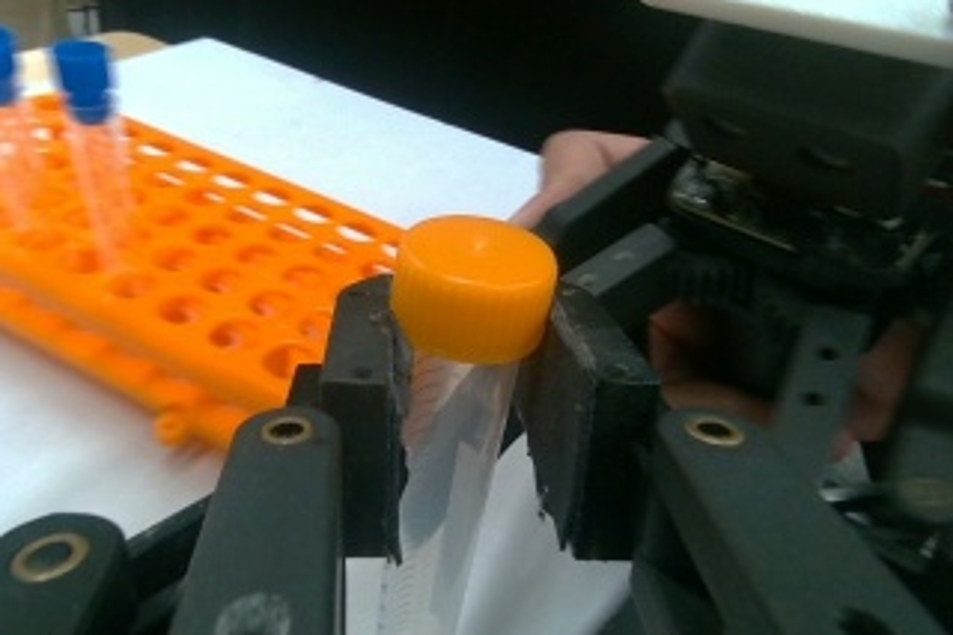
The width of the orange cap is 23 mm.
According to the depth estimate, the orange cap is 87 mm from the camera.
